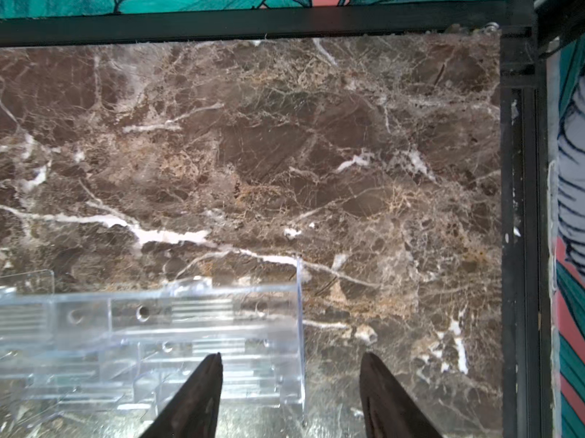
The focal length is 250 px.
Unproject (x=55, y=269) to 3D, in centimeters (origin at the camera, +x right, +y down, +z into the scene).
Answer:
(-19.2, 3.8, 19.4)

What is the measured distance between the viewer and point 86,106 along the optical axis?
19.7 centimetres

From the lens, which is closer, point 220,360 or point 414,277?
point 220,360

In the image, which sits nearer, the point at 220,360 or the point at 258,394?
the point at 220,360

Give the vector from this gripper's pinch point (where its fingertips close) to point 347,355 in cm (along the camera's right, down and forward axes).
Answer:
(4.3, 4.5, 9.4)

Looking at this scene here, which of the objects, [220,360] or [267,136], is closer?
[220,360]

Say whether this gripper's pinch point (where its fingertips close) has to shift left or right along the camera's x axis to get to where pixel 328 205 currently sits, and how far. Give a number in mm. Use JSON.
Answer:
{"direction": "right", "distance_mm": 28}

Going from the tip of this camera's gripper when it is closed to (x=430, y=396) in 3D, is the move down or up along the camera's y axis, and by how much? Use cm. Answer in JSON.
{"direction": "down", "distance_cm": 7.4}

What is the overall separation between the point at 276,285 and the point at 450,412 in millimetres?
161

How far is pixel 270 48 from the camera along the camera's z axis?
0.643 feet

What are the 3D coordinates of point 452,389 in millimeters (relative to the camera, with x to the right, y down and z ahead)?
(122, 122, 186)

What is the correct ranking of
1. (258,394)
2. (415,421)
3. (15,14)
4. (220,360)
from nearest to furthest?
1. (415,421)
2. (220,360)
3. (258,394)
4. (15,14)

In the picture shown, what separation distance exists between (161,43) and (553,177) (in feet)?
1.15

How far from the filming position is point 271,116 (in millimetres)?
194

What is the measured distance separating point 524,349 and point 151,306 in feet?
0.98

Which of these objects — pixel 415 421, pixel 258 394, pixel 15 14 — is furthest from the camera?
pixel 15 14

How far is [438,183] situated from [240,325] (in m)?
0.18

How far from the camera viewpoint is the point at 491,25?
20.5cm

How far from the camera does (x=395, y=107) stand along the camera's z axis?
193mm

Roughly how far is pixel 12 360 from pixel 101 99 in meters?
0.21

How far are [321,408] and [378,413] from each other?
0.14 meters

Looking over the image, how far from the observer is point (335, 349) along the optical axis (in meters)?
0.19

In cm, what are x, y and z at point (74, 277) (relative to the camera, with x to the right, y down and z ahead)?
(-17.6, 4.4, 19.3)

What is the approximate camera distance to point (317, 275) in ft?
0.62

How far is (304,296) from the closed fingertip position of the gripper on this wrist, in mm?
97

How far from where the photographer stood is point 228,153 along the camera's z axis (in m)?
0.19

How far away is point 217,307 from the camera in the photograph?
19.1cm
